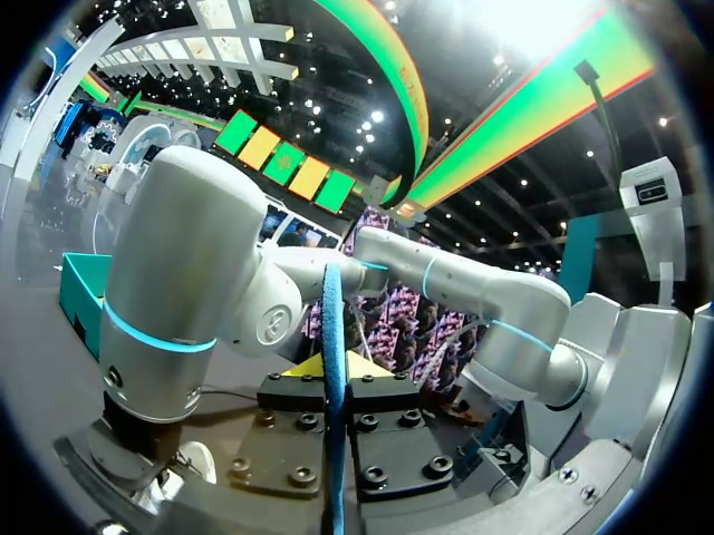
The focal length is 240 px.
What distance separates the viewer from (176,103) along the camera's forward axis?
18.349 ft

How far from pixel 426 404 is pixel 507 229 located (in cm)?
599.0

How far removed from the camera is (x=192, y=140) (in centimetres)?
432.8

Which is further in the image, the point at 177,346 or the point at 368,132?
the point at 368,132

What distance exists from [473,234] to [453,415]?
6271mm

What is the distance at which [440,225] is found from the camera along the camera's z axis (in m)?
7.505

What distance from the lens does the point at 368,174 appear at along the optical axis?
23.376ft

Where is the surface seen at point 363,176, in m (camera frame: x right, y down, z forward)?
(0.510, -2.860, 7.227)

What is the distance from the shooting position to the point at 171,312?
0.106m

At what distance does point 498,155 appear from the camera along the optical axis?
12.118 feet

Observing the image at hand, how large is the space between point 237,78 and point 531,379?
7.749m

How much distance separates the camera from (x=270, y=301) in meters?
0.202

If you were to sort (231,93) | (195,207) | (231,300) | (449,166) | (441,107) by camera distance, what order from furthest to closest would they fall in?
1. (231,93)
2. (449,166)
3. (441,107)
4. (231,300)
5. (195,207)

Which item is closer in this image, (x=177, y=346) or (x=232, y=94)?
(x=177, y=346)

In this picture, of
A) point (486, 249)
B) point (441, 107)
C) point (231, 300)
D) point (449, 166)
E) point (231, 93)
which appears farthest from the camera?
point (486, 249)

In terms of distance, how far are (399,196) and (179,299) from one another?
6744mm

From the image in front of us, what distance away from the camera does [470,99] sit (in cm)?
336.0

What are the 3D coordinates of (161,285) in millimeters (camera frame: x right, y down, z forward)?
(-102, 11, 100)

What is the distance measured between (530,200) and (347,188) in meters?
5.444

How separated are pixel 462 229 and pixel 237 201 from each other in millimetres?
8284

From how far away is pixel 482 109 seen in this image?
3.414m

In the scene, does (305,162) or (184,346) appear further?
(305,162)

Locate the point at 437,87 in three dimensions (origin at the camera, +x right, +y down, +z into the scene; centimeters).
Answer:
(183.1, -360.3, 350.5)
